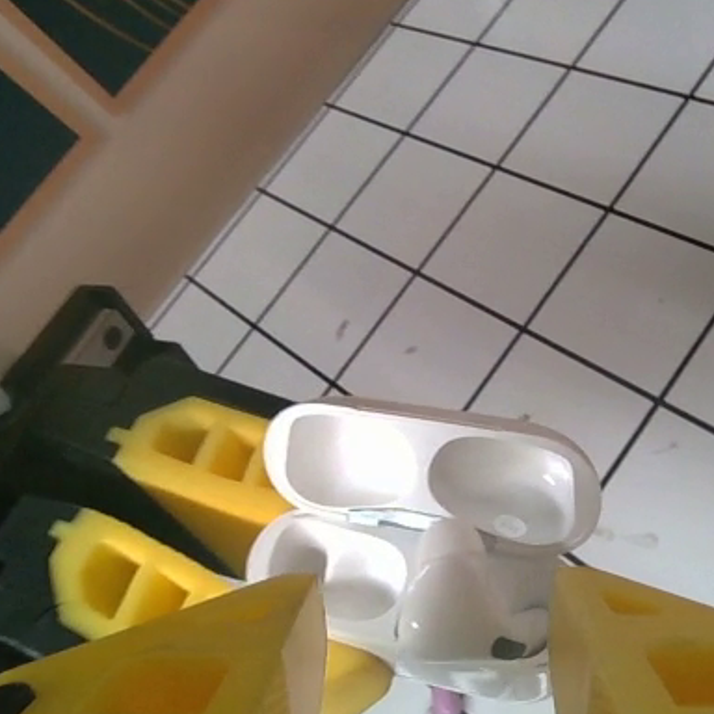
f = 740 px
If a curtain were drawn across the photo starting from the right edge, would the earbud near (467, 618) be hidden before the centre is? yes
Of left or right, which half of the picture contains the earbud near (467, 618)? right
